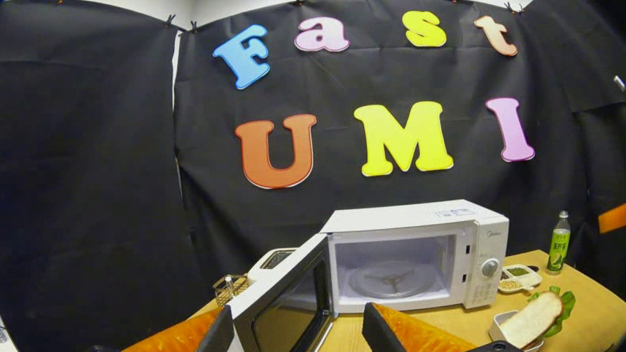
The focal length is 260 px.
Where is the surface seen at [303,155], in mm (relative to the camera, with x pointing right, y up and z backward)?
(-32, 85, -906)

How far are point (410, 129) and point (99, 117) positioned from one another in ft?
3.607

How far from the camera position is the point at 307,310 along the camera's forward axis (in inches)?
15.49

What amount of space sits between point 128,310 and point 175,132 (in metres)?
0.806

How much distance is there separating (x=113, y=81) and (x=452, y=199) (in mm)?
1325

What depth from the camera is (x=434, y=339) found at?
8.2cm

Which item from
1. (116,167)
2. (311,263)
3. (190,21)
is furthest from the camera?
(190,21)

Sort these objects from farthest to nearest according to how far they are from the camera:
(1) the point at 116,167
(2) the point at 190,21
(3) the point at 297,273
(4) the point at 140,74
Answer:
(2) the point at 190,21, (4) the point at 140,74, (1) the point at 116,167, (3) the point at 297,273

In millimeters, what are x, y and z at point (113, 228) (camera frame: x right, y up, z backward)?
(-656, -179, -637)

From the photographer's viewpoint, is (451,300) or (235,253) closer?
(451,300)

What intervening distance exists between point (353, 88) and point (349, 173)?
36.3 centimetres

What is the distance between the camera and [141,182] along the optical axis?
0.753 m

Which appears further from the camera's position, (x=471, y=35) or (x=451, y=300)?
(x=471, y=35)

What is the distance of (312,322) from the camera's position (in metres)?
0.413

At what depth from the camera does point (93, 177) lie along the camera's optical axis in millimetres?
599

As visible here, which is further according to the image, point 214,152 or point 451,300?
point 214,152

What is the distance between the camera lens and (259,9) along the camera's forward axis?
942 mm

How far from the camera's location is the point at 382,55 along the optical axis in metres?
0.885

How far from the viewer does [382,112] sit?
884 mm

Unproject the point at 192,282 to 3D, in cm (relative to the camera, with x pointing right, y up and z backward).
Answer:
(-47.8, -47.1, -85.1)

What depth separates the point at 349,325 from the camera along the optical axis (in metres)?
0.453

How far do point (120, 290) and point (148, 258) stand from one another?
0.583 feet

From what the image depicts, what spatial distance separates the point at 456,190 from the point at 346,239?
569 mm
